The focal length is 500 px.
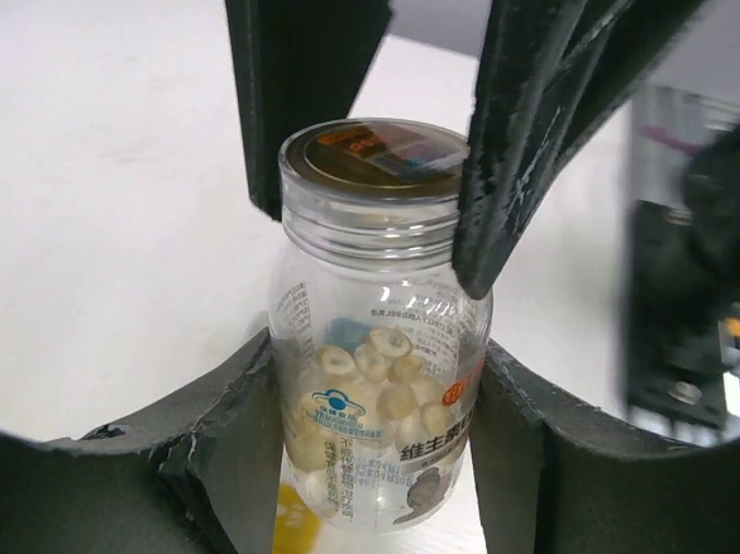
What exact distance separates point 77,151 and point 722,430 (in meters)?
0.539

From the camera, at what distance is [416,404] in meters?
0.102

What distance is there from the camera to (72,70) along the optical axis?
0.488 metres

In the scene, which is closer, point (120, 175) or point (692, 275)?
point (692, 275)

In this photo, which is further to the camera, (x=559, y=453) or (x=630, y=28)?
(x=630, y=28)

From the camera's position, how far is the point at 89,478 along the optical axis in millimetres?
48

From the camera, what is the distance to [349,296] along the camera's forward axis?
92mm

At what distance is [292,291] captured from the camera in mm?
100

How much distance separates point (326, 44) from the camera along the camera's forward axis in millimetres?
102

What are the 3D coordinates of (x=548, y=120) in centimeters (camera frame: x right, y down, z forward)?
(2.9, -2.5, 8.0)

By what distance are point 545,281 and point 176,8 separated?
0.507 meters

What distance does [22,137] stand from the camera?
430 mm

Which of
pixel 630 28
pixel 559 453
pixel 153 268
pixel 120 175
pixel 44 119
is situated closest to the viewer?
pixel 559 453

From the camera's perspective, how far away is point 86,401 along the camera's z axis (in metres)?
0.304

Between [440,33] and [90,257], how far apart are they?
45.9 cm

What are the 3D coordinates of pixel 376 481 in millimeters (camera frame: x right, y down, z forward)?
(1, 47, 112)

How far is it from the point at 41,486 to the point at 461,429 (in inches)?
3.44
